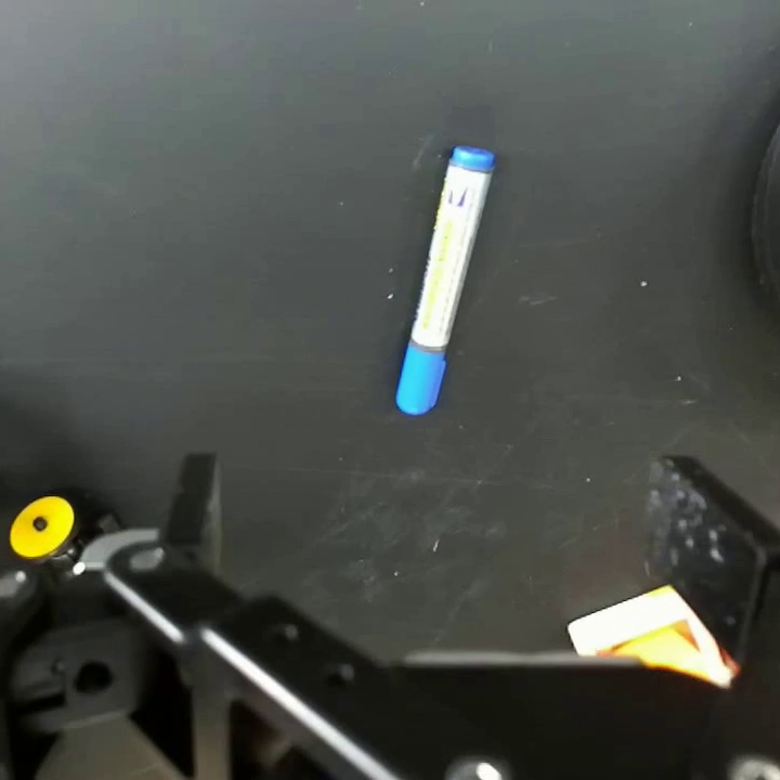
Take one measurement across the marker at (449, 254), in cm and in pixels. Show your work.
Real size: about 13.1 cm
Edges: (411, 414), (475, 148)
Apparent size = sqrt((475 - 411)^2 + (414 - 148)^2) = 274 px
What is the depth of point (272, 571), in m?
0.460
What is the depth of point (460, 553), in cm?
46.0
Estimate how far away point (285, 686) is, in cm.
8.3
